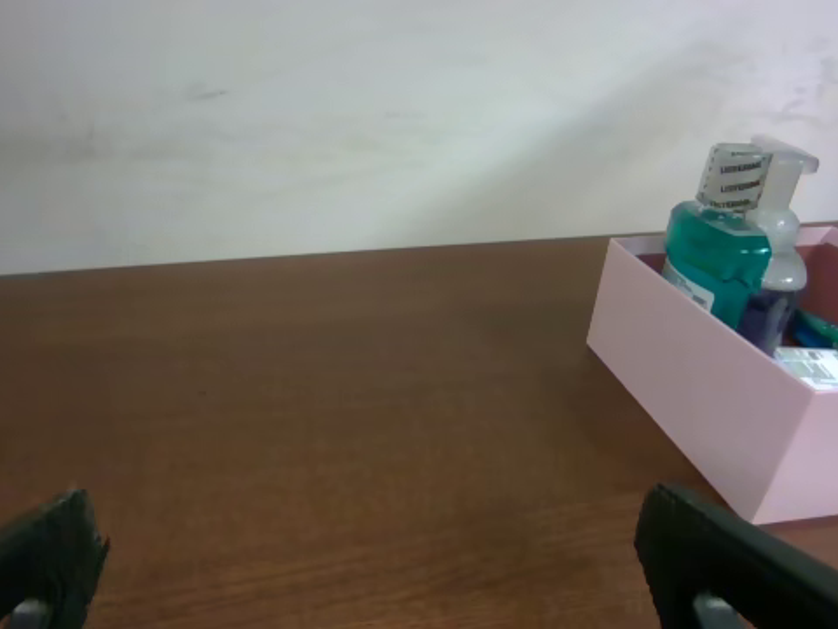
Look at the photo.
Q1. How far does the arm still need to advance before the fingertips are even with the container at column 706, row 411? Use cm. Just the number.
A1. 20.5

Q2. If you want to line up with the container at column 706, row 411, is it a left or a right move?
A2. right

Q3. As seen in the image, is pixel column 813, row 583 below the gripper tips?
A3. yes

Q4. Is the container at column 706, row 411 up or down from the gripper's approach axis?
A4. down

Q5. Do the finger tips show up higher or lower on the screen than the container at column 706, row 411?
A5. lower

